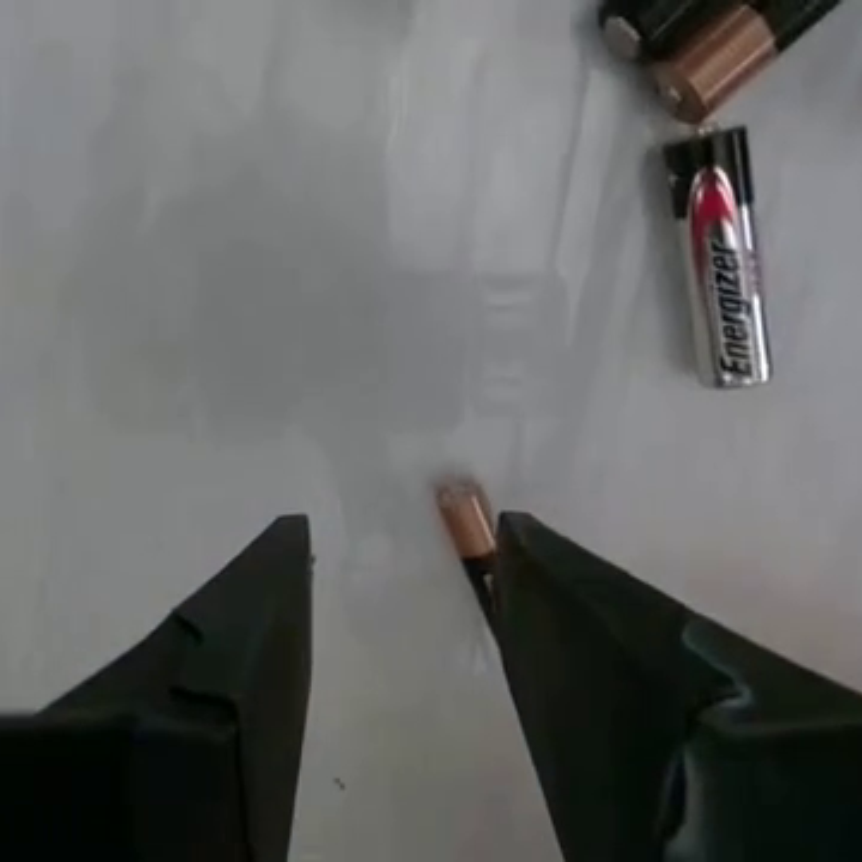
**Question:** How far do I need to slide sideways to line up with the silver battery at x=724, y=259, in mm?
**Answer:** Right by 63 millimeters.

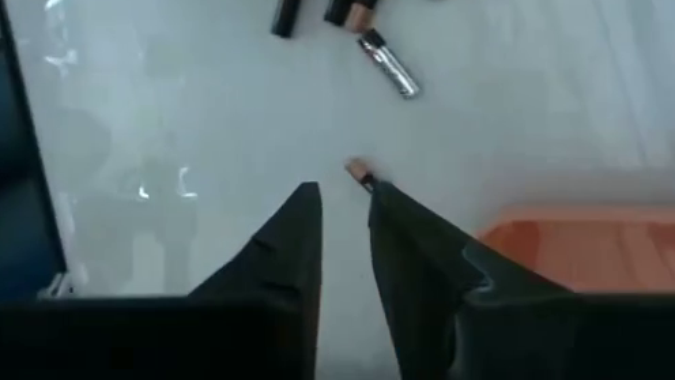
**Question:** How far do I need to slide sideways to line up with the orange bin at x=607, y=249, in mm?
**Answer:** Right by 156 millimeters.

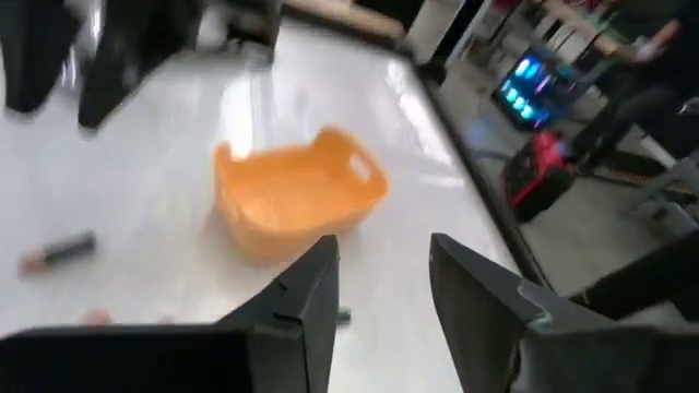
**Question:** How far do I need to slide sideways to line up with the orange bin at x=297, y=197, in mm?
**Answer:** Left by 61 millimeters.

